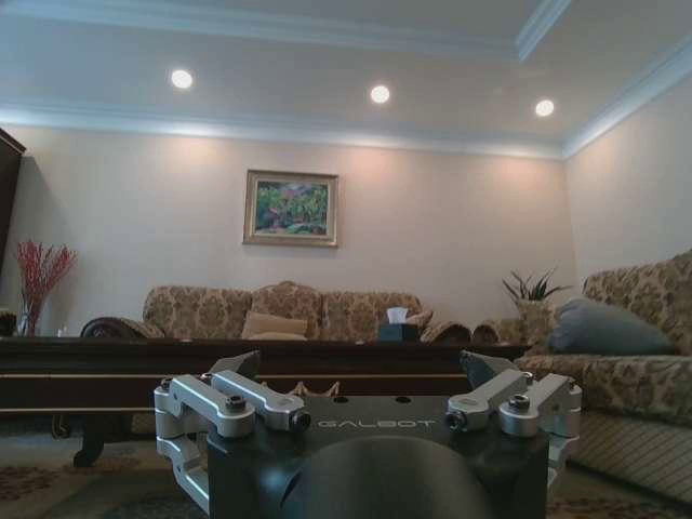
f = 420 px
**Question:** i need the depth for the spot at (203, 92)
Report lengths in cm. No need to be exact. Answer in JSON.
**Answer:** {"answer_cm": 352}

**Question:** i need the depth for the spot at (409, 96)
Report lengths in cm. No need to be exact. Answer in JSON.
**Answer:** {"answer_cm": 358}

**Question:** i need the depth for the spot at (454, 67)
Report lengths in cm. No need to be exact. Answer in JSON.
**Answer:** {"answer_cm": 322}

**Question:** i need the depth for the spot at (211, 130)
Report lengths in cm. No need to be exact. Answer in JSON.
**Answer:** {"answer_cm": 382}

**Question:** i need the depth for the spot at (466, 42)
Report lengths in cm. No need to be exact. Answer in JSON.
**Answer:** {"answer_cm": 307}

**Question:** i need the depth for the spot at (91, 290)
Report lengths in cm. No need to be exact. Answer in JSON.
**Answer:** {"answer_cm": 336}

